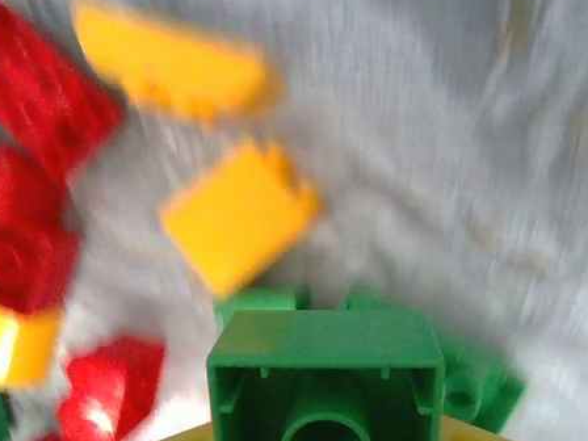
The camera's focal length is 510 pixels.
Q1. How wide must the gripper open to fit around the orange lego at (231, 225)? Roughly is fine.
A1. Roughly 4 cm

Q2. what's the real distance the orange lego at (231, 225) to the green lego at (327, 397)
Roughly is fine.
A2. Roughly 10 cm

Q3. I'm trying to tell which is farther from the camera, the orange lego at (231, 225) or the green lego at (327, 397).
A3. The orange lego

